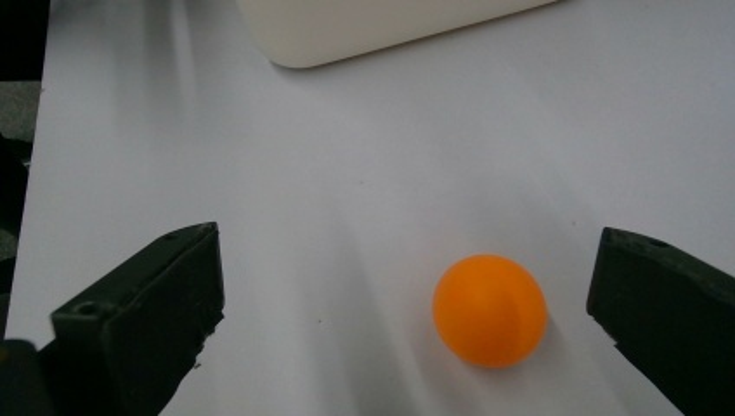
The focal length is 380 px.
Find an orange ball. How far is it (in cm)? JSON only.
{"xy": [491, 316], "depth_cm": 12.4}
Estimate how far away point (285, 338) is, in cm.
16.0
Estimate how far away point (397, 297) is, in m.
0.17
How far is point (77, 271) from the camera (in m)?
0.18
